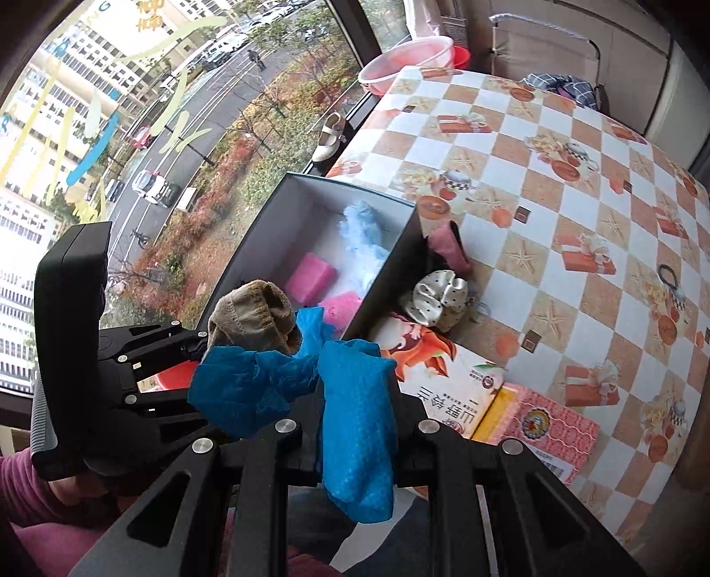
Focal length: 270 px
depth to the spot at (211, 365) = 10.1 centimeters
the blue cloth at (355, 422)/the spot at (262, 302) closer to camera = the blue cloth at (355, 422)
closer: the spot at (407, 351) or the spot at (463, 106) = the spot at (407, 351)
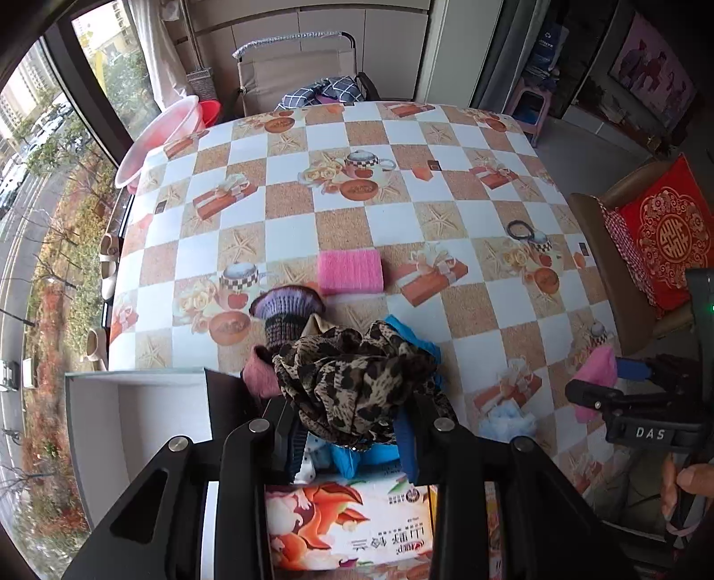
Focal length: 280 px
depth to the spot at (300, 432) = 8.4 centimeters
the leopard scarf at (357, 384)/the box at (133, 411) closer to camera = the leopard scarf
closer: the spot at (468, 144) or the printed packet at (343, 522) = the printed packet at (343, 522)
